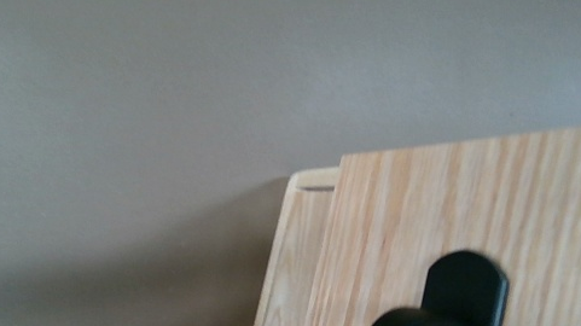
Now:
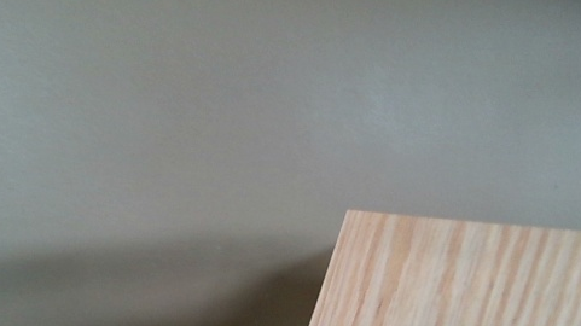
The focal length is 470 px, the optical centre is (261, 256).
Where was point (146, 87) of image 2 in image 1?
[6, 11]
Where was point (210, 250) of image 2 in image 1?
[108, 196]
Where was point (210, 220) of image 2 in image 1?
[104, 162]
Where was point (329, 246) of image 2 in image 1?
[251, 187]
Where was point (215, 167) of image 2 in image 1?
[103, 101]
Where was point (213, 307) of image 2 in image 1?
[119, 260]
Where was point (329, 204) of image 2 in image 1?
[246, 140]
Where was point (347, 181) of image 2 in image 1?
[265, 113]
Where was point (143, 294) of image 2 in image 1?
[32, 248]
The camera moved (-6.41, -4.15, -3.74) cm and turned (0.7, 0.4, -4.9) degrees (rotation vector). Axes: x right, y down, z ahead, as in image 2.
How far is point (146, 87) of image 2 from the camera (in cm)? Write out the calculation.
Same point in image 1: (6, 11)
Lens distortion: small
Without the rotation = (6, 11) rotated by (-0.7, -0.4, 4.9) degrees = (25, -4)
Disparity in x = 25 - 146 = -121 px
Pixels from centre = 25 - 261 = -236 px
Depth = (focal length * move right - pixels from centre * move ahead) / disparity = (470 * (-6.41) - (-236) * (-3.74)) / (-121) = (-3012.7 - 882.64) / (-121) = -3895.34 / (-121) = 32.2 cm
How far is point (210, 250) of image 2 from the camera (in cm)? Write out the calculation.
Same point in image 1: (108, 196)
Lens distortion: small
Without the rotation = (108, 196) rotated by (-0.7, -0.4, 4.9) degrees = (110, 189)
Disparity in x = 110 - 210 = -100 px
Pixels from centre = 110 - 261 = -151 px
Depth = (focal length * move right - pixels from centre * move ahead) / disparity = (470 * (-6.41) - (-151) * (-3.74)) / (-100) = (-3012.7 - 564.74) / (-100) = -3577.44 / (-100) = 35.8 cm
